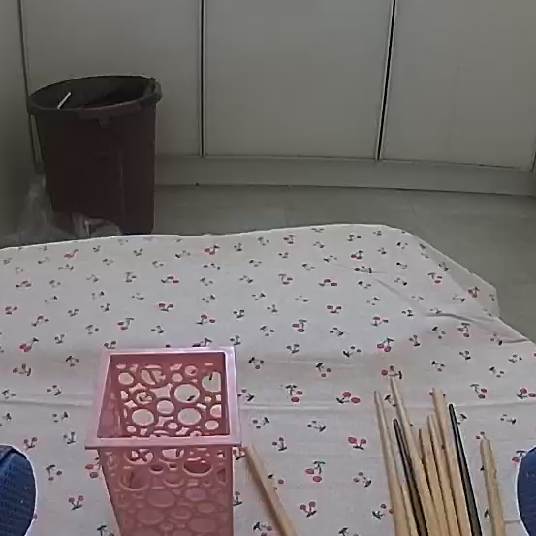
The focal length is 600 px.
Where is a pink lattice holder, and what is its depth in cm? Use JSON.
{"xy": [169, 422], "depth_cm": 36.5}
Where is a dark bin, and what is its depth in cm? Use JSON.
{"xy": [93, 124], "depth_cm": 98.3}
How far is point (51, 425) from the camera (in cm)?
41.4
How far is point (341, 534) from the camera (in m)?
0.351
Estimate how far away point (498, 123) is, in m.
1.313
